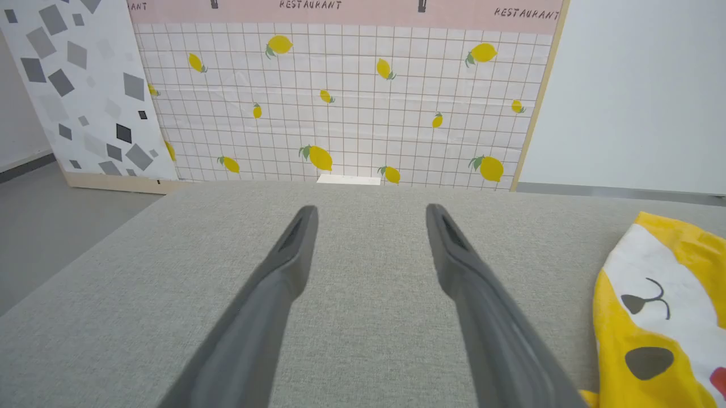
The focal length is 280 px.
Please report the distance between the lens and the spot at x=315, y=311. The depth is 23.4 cm.
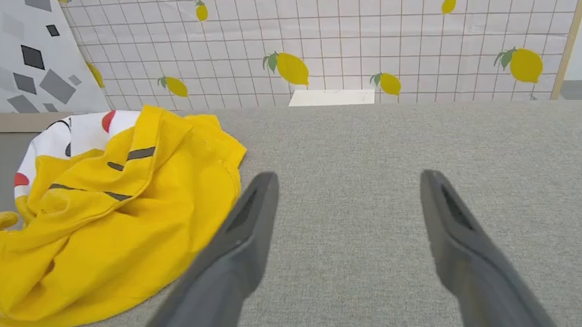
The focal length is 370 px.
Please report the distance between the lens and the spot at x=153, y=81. The depth is 106.1 cm.
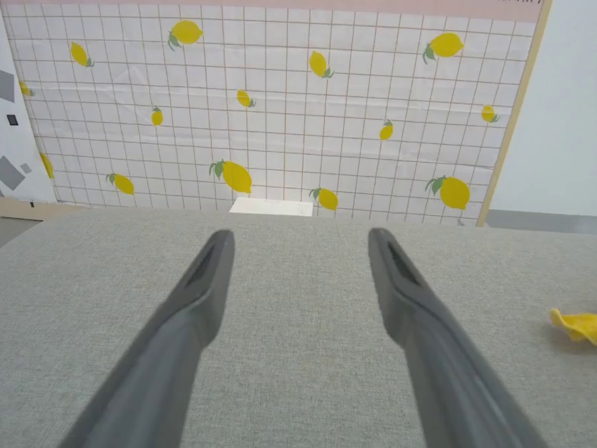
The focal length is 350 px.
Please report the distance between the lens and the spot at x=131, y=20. The depth is 76.5 cm.
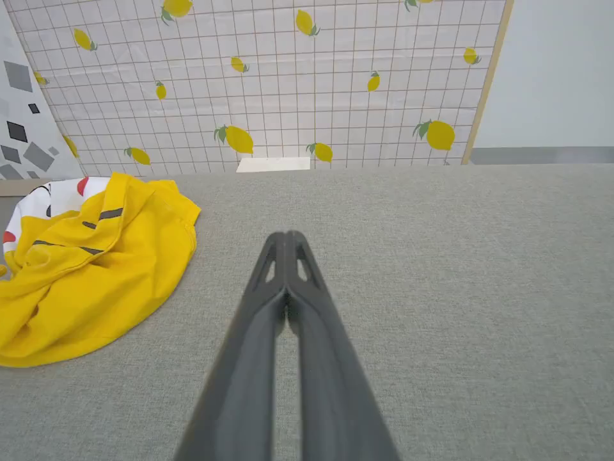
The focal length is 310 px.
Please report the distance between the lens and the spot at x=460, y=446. The depth is 18.8 cm.
